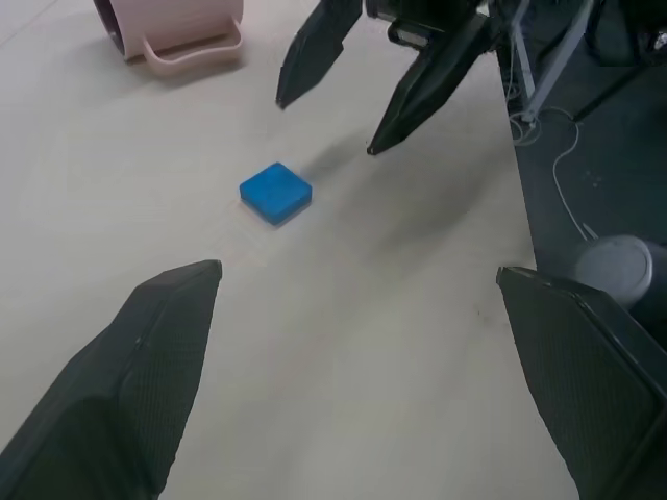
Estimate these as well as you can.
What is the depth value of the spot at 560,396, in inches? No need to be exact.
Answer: Estimated at 3 in.
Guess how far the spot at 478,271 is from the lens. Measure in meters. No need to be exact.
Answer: It's about 0.22 m away.
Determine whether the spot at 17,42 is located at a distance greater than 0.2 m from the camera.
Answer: yes
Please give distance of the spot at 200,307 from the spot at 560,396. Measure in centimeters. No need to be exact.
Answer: Straight line: 7 cm.
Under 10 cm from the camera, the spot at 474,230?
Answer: no
